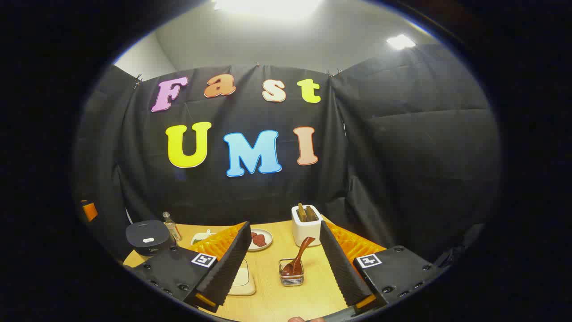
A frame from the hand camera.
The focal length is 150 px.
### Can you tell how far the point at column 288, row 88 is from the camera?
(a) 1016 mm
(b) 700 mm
a

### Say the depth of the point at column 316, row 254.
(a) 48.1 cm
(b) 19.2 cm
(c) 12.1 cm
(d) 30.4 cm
a

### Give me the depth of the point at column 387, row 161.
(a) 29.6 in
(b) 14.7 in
a

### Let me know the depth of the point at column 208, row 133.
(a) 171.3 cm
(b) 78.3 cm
b

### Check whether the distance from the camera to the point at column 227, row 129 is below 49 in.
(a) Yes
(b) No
a

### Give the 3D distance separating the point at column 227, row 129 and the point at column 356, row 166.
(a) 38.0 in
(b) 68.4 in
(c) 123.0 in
a

